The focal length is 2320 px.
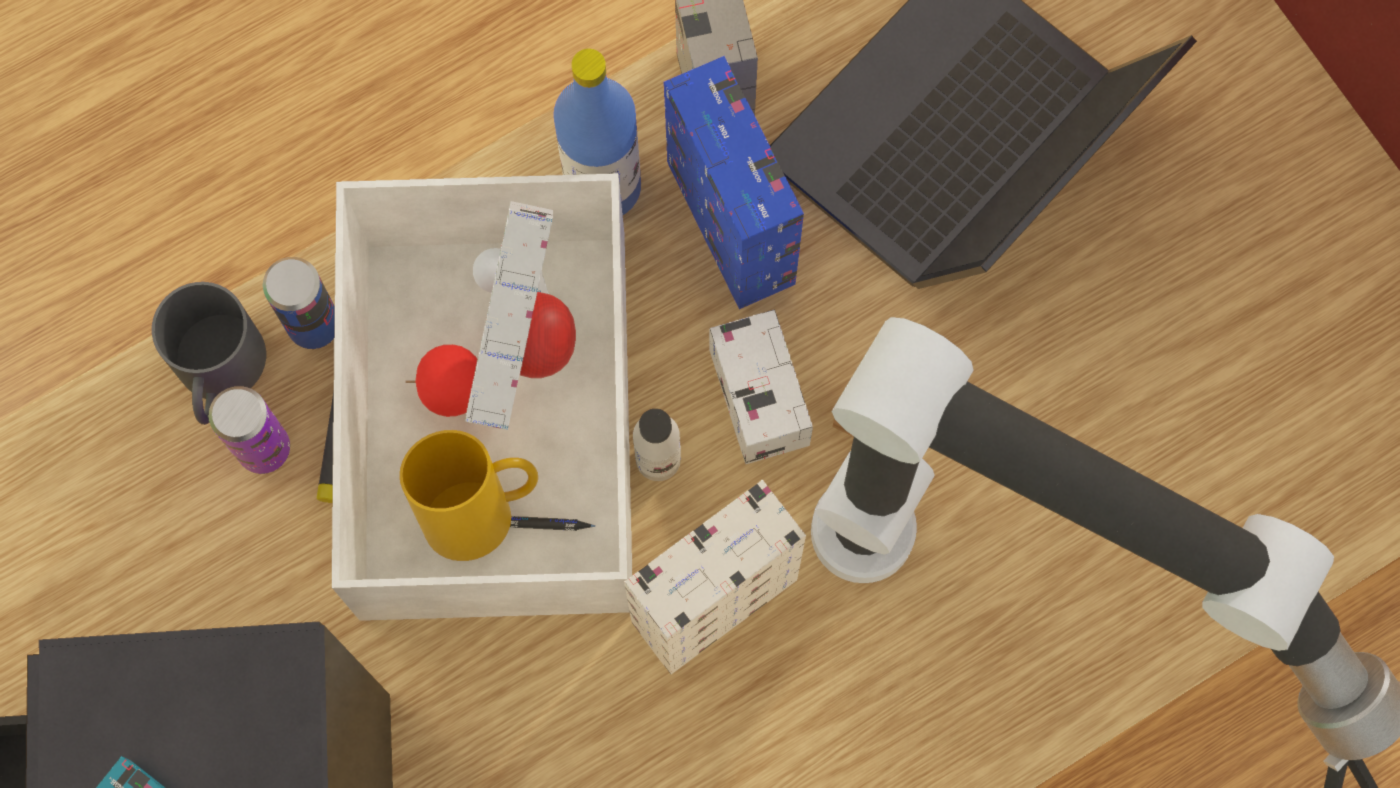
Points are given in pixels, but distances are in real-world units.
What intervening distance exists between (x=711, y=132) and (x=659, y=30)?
0.95 m

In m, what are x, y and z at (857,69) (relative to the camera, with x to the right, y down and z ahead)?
(0.159, -0.327, 2.341)

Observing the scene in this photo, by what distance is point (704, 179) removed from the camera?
2144 millimetres

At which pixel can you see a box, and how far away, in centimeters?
(509,315), 207.0 centimeters

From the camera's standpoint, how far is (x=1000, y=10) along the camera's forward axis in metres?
2.36

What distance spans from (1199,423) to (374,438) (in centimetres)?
80.1

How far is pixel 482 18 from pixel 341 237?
97.0cm

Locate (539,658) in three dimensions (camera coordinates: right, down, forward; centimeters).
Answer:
(-15.2, 25.0, 219.7)

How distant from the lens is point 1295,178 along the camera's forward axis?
7.617 ft

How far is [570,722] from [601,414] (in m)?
0.30

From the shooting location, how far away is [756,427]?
217.9 centimetres

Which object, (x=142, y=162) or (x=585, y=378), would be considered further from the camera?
(x=142, y=162)

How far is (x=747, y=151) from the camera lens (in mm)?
2109

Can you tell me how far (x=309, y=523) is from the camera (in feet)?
7.32

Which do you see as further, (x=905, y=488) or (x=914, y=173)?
(x=914, y=173)

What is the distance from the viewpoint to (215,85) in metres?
3.01

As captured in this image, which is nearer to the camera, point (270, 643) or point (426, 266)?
point (270, 643)

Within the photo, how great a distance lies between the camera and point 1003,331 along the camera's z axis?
2.28 meters
